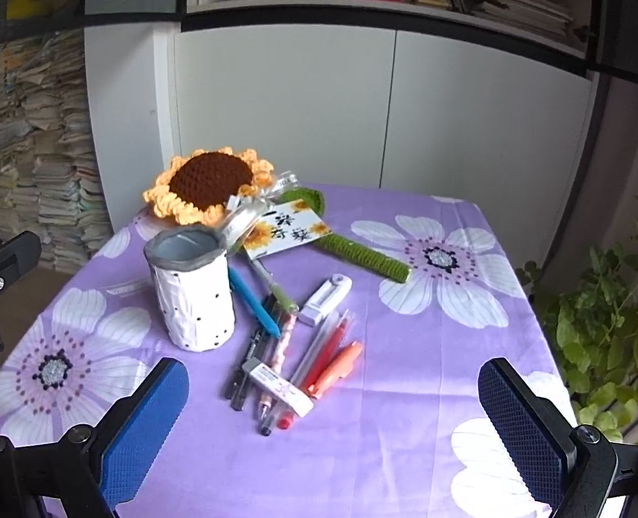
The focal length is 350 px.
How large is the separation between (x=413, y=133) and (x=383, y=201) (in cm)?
27.7

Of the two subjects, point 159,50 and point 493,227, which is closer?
point 159,50

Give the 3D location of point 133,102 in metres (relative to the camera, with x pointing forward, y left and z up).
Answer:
(0.702, 0.460, 0.381)

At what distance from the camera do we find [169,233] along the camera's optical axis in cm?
29.5

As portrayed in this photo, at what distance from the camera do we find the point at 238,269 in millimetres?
412

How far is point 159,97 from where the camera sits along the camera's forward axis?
703mm

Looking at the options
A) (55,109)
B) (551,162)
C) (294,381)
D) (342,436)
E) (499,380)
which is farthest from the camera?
(55,109)

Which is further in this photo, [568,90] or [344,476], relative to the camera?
[568,90]

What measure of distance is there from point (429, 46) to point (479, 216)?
402mm

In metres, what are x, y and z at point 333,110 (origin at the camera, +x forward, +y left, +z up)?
(0.742, -0.030, 0.339)

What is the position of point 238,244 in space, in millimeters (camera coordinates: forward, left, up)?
(410, 97, 18)

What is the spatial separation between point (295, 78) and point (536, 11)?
2.212 feet

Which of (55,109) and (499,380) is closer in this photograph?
(499,380)

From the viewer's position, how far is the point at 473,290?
1.296ft

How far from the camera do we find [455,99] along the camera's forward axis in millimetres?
687

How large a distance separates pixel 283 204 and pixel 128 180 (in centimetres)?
60.4

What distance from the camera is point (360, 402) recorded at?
26.9 cm

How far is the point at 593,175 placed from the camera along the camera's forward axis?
2.296 feet

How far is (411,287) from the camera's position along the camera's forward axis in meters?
0.398

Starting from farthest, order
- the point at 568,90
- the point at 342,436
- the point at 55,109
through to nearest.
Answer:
the point at 55,109 → the point at 568,90 → the point at 342,436

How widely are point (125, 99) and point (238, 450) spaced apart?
82.9 cm

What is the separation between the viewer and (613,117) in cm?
59.1

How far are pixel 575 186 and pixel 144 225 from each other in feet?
3.363
